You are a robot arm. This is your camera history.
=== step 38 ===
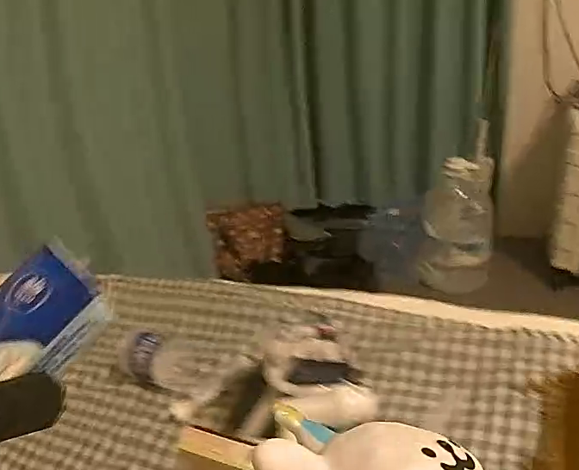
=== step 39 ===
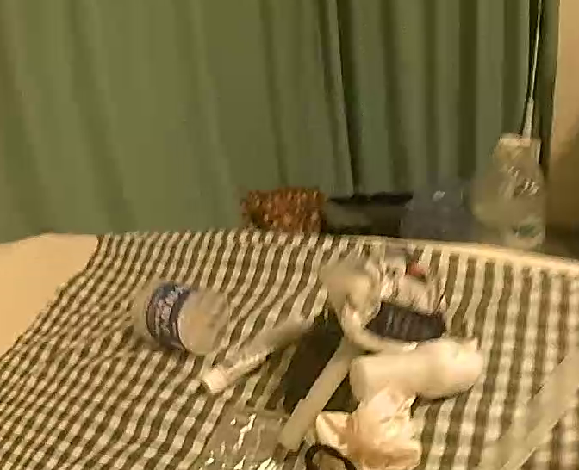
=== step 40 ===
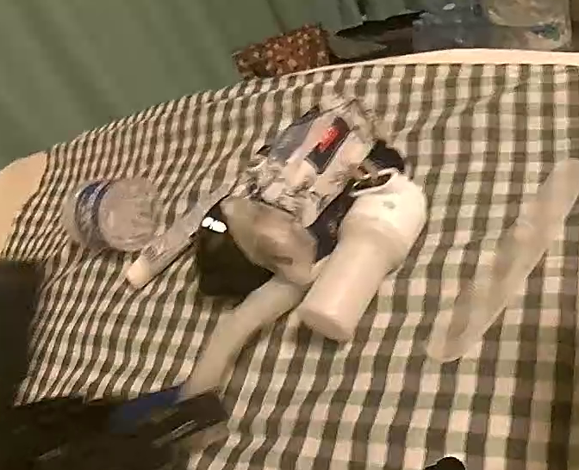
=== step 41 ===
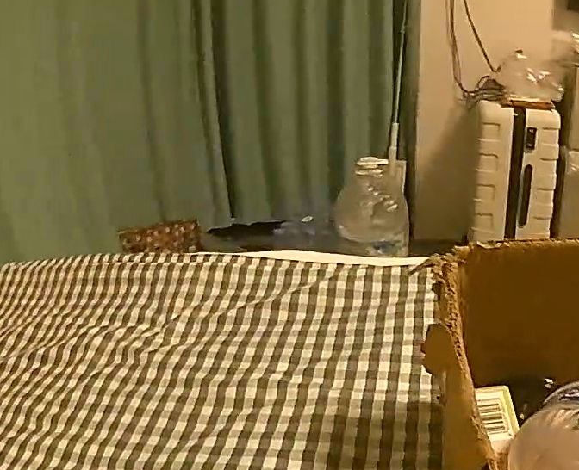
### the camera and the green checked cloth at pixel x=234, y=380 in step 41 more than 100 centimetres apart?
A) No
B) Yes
A

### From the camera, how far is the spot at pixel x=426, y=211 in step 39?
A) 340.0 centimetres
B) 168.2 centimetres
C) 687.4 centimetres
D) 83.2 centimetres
B

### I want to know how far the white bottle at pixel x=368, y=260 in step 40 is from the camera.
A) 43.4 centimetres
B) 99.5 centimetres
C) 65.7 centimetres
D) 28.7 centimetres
D

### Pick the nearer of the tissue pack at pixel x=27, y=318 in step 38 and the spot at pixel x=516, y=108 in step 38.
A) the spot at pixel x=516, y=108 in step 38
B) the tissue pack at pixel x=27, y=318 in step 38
B

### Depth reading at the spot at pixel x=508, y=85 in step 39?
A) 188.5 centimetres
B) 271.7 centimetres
A

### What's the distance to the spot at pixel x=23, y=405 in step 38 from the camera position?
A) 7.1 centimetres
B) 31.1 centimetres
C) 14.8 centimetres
C

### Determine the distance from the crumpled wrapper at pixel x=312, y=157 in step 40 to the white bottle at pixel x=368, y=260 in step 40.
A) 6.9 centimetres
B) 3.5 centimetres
A

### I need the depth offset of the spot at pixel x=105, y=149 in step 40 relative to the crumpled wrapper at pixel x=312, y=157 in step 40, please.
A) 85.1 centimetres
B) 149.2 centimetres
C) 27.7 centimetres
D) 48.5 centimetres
C

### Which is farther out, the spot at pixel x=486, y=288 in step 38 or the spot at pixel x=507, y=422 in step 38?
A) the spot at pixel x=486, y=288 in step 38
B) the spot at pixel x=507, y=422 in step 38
A

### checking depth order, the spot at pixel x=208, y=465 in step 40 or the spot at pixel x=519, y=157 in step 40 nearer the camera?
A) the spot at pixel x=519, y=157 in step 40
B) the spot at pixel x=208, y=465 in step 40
B

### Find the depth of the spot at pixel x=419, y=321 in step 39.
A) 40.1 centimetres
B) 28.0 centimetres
A

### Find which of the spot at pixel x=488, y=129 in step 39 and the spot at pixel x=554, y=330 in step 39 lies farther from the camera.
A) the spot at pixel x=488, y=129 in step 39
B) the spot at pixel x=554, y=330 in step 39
A

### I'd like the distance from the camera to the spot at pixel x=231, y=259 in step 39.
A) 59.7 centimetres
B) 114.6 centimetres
A

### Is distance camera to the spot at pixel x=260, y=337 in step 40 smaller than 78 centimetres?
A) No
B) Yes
B

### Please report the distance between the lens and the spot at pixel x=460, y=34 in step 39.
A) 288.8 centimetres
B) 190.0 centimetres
B

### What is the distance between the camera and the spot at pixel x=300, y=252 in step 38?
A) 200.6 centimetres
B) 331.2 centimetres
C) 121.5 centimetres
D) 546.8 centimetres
A

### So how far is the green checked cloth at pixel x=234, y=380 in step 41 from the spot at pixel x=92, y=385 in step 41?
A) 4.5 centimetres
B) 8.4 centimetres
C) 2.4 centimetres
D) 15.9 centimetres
D

